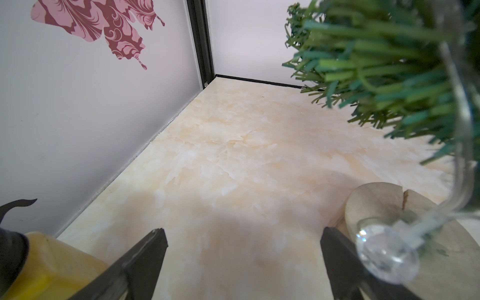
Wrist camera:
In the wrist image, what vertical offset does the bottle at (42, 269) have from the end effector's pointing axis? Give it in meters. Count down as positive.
0.014
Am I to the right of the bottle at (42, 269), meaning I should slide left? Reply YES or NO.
YES
